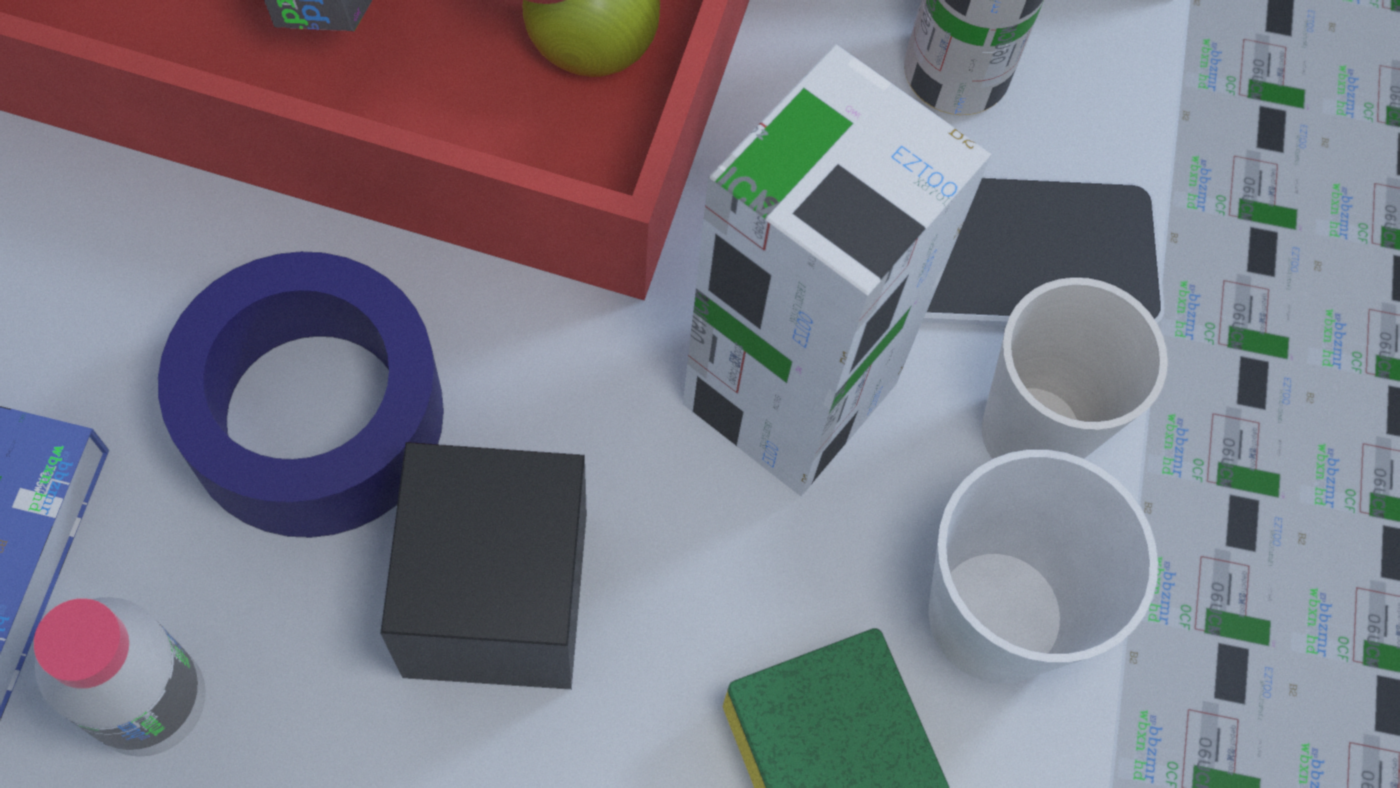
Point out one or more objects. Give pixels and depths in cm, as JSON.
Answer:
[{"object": "cup", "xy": [1072, 369], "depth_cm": 74.0}, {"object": "box", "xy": [486, 566], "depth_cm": 64.3}]

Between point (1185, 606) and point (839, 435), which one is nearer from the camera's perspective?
point (839, 435)

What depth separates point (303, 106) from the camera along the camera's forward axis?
71.7 centimetres

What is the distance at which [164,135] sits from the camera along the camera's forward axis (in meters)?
0.765

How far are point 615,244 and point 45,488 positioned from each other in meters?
0.258

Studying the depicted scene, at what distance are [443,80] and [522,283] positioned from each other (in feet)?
0.373

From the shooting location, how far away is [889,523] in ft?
2.423

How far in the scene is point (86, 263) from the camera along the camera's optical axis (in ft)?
2.514

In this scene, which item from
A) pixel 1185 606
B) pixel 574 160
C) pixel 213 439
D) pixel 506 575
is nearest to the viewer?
pixel 506 575

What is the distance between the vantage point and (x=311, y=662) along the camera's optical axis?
70.2cm

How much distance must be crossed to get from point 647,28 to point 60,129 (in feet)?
0.918

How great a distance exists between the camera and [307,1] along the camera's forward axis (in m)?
0.738

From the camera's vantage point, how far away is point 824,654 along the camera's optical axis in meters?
0.676

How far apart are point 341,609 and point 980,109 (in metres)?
0.380

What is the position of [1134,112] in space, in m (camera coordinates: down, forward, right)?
(-0.138, 0.826, 0.213)

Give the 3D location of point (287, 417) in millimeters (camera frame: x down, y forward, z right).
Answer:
(10, 743, -182)

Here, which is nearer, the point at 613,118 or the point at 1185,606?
the point at 613,118

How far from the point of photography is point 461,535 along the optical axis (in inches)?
25.47
